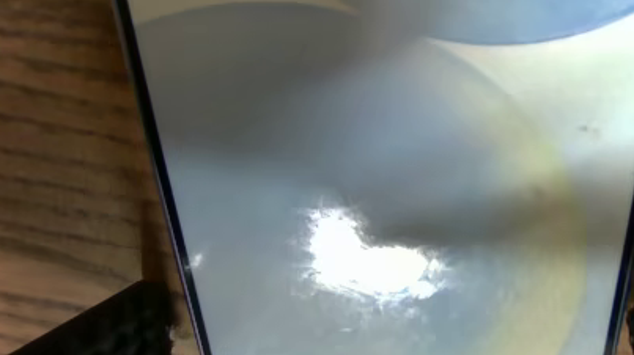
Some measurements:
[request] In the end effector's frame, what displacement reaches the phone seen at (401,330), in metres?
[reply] 0.004 metres right / 0.004 metres down / 0.002 metres back
